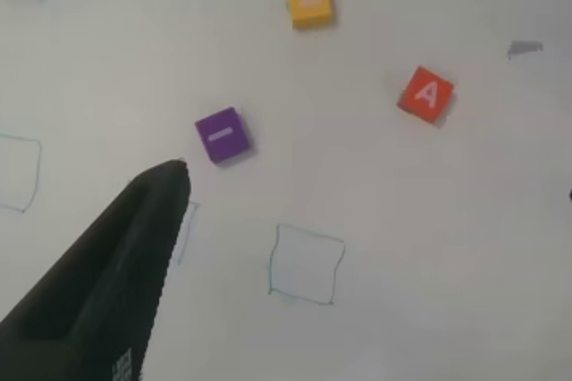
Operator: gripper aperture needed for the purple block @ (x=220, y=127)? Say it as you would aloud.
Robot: Three centimetres.
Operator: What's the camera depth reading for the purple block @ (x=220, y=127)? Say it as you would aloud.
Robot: Thirty-six centimetres.
